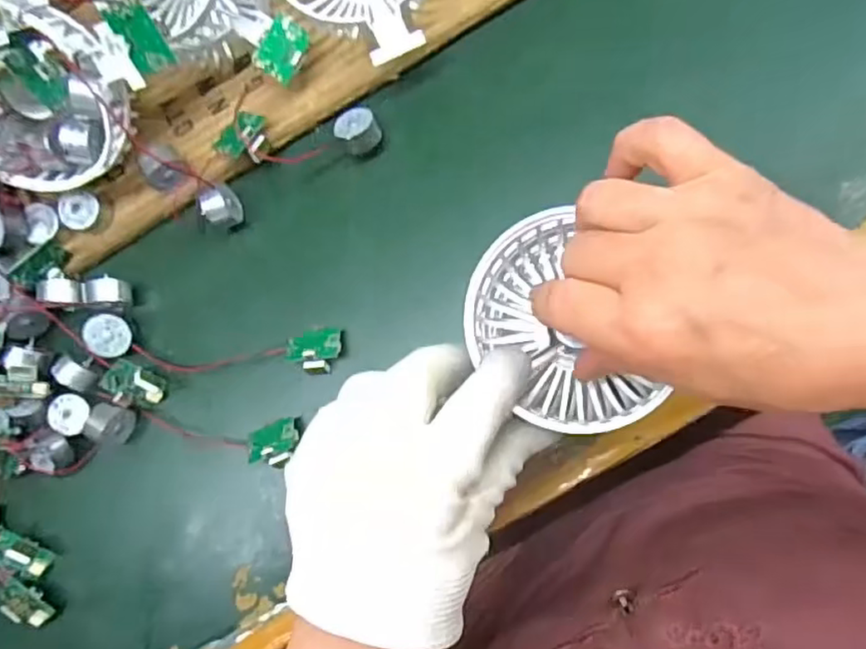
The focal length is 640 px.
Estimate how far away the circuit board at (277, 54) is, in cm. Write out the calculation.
Endpoints: (298, 23), (266, 75)
Physical size ~ 3.2 cm
Size in the image = sqrt((298 - 266)**2 + (75 - 23)**2) = 61 px
Depth = focal length * physical size / size in the image = 640 * 3.2 / 61 = 33.6 cm
